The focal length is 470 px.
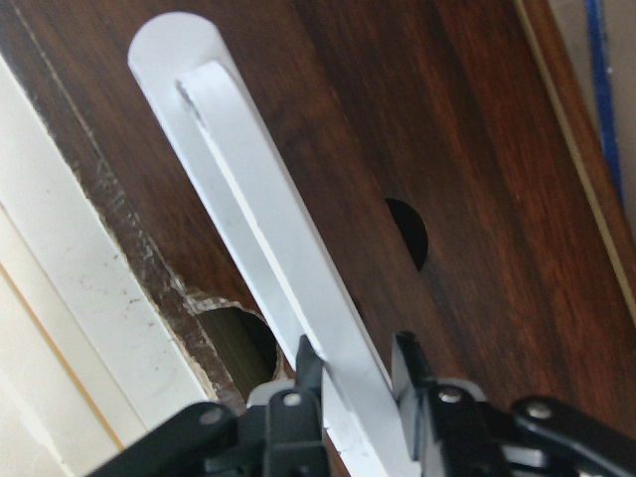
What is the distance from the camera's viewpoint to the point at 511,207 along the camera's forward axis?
0.206 metres

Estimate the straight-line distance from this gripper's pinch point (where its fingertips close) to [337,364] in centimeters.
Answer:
2.9

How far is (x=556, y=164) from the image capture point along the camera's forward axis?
209mm

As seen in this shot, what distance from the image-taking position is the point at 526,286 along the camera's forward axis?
0.212 metres

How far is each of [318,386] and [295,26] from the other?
118 millimetres

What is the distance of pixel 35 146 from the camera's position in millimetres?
168

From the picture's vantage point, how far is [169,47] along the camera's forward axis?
0.451ft

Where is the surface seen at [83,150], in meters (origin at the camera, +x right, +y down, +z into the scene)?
(-0.087, -0.031, 0.167)

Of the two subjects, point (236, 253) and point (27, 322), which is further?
point (27, 322)

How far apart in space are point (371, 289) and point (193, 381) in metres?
0.081

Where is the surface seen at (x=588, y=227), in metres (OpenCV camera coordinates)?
(0.122, -0.005, 0.216)

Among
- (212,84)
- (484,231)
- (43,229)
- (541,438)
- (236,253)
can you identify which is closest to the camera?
(541,438)

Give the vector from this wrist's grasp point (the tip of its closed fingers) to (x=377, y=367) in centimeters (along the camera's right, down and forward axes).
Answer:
(0.3, -0.1, -2.4)

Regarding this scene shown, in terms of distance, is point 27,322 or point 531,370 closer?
point 27,322

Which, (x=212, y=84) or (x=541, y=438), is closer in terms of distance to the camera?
(x=541, y=438)

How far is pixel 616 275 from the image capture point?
22.2 cm

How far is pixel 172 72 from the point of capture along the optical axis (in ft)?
0.454

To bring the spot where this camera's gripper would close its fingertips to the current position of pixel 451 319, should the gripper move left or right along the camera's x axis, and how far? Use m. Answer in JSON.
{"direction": "right", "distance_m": 0.044}

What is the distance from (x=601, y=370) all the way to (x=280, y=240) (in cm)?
18.8

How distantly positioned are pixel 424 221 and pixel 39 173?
150 millimetres

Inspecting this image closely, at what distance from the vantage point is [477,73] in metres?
0.196

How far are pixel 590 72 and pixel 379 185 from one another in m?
0.103

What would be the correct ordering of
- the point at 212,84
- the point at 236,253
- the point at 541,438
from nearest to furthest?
the point at 541,438 → the point at 212,84 → the point at 236,253

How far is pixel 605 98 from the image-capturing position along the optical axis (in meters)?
0.198

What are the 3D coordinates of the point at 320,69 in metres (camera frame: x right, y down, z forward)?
(-0.002, -0.059, 0.163)

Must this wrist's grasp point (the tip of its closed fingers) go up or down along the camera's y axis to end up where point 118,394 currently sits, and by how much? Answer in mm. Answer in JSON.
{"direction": "down", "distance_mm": 23}
